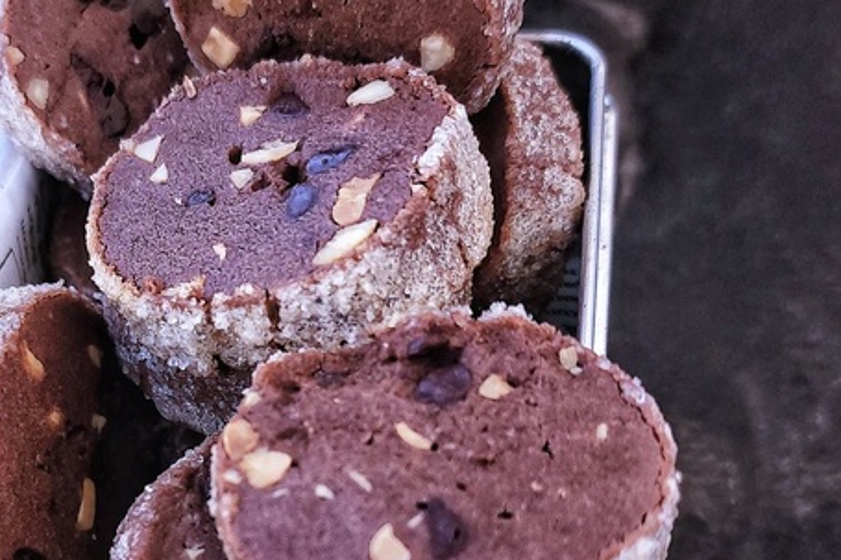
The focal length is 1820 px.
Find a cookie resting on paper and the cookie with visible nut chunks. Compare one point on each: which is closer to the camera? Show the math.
Cookie resting on paper: pixel (6, 475), depth ≈ 20.8 cm
Cookie with visible nut chunks: pixel (446, 501), depth ≈ 18.4 cm
Depths: 18.4 < 20.8
Closer to the camera: cookie with visible nut chunks
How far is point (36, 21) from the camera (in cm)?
23.3
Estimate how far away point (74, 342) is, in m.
0.223
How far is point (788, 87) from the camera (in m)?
0.272
